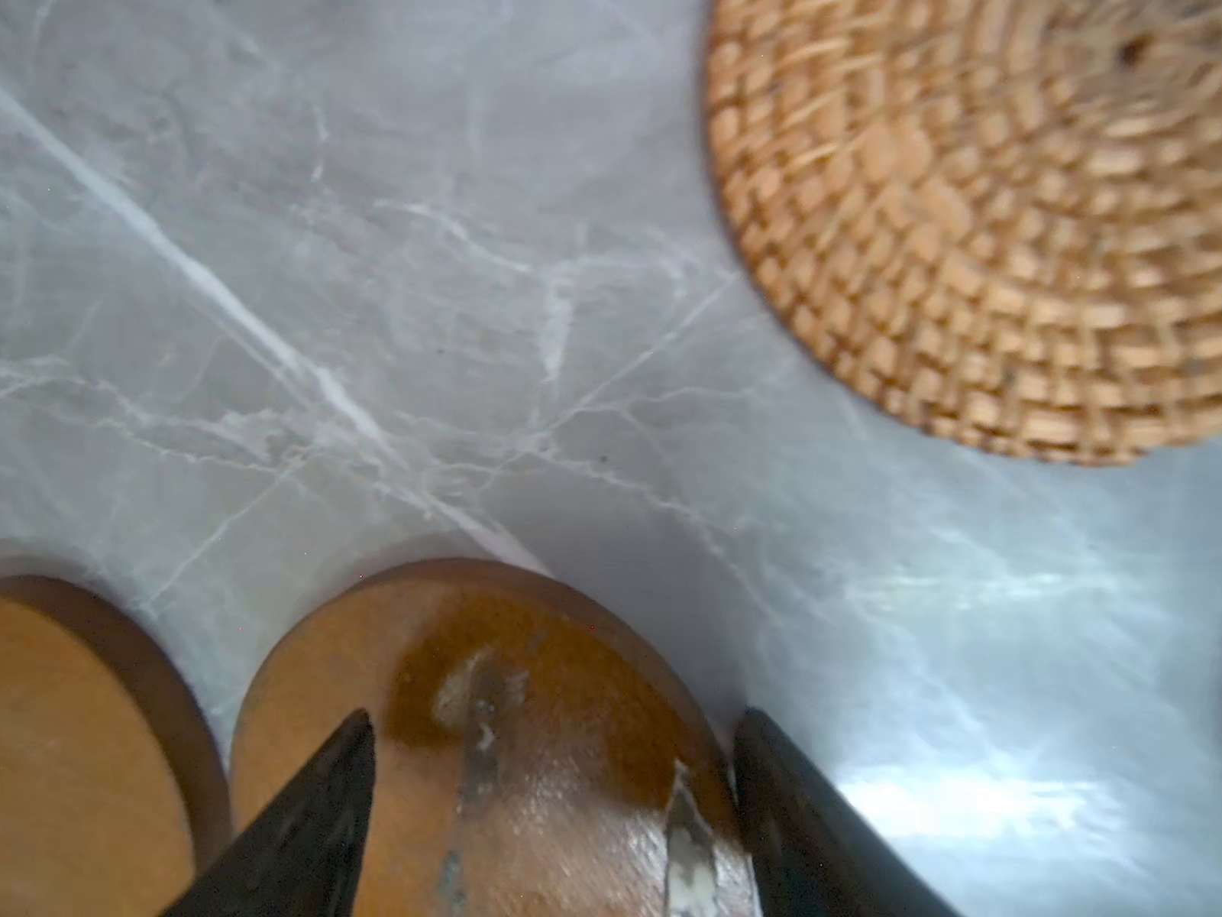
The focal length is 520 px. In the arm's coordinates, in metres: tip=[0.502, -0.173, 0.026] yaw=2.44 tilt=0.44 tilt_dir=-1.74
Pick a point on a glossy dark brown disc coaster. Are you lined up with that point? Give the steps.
Glossy dark brown disc coaster: at (522, 763)
Where the gripper would land: (550, 746)
Gap right in the image ≈ -0.004 m
Gap up in the image ≈ -0.001 m
Image right, in the arm's axes = (cos(yaw), sin(yaw)) = (cos(2.44), sin(2.44)) = (-0.764, 0.645)
Image up, in the arm's axes = (-sin(yaw), cos(yaw)) = (-0.645, -0.764)
Move = gap right · image right + gap up · image up = -0.004 · (-0.764, 0.645) + (-0.001) · (-0.645, -0.764) = (0.004, -0.002) m
New position = tip + move = (0.502, -0.173) + (0.004, -0.002) = (0.506, -0.175) m
Length of the move = √(0.004² + (-0.002)²) = 0.004 m
Lined up (within 0.02 m)? 0.004 < 0.02, so yes
